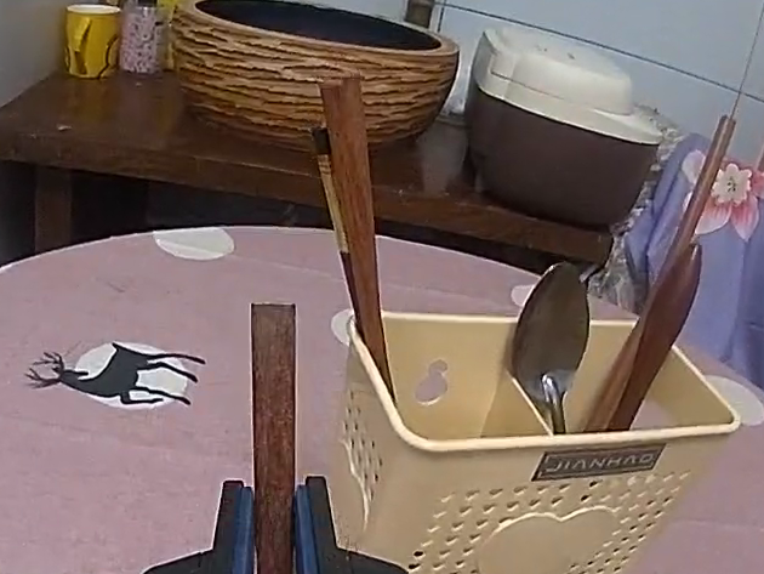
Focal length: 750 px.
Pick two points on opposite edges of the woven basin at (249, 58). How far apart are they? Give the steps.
Actual span ≈ 34.3 cm
Opposite edges: (173, 52), (445, 100)
Apparent span = √((445 − 173)² + (100 − 52)²) = 276 px
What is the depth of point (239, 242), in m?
0.649
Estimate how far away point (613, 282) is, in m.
0.846
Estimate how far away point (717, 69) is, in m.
1.134
